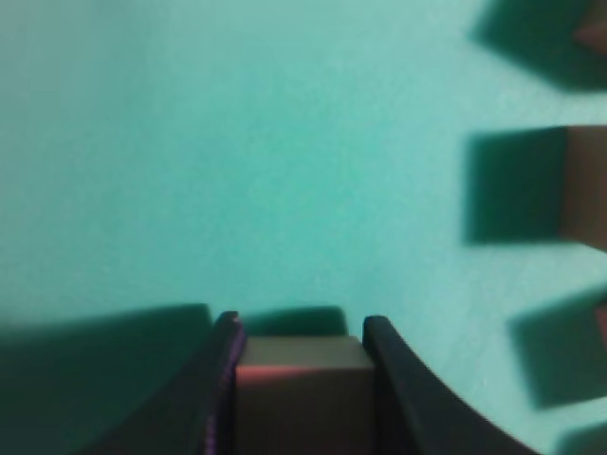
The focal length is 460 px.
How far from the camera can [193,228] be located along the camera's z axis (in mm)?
128

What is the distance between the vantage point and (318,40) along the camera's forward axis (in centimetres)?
12.2

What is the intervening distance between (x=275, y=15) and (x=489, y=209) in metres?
0.077

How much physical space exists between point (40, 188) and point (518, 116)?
130mm

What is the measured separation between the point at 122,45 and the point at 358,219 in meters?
0.077

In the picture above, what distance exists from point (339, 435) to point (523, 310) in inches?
2.68

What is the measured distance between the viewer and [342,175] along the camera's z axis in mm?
126

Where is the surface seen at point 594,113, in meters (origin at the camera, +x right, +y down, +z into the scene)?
(0.077, -0.026, 0.126)

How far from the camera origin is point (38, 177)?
126 millimetres

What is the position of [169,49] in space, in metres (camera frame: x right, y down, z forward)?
(-0.036, -0.042, 0.122)

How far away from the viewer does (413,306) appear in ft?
0.432

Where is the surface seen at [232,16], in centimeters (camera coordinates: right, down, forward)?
(-1.9, -5.0, 12.1)

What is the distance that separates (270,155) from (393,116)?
0.113 feet

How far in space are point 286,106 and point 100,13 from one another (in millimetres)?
53

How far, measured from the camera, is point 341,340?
0.123 metres

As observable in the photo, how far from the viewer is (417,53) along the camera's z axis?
4.84 inches

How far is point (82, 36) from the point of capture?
0.122m

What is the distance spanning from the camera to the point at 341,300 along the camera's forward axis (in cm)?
13.1
